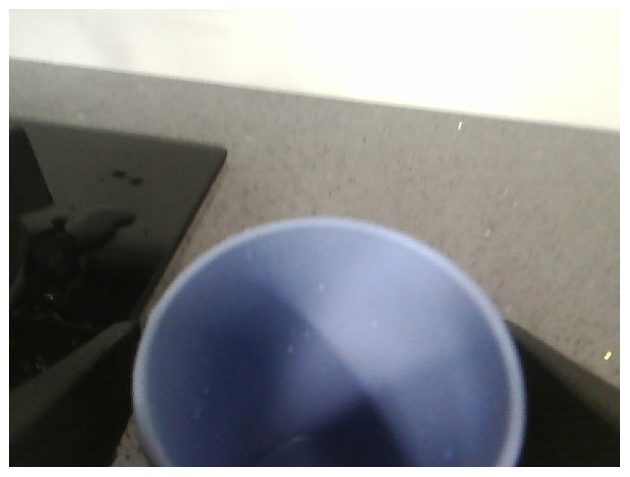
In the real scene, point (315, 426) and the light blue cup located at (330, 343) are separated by 3 cm, point to point.
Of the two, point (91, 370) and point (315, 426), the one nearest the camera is point (91, 370).
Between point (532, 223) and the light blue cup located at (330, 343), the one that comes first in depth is the light blue cup located at (330, 343).
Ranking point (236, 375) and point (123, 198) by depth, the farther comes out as point (123, 198).
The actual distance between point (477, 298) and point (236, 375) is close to 6 cm.
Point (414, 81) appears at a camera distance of 41 cm.
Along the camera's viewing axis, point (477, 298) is 9 cm out.
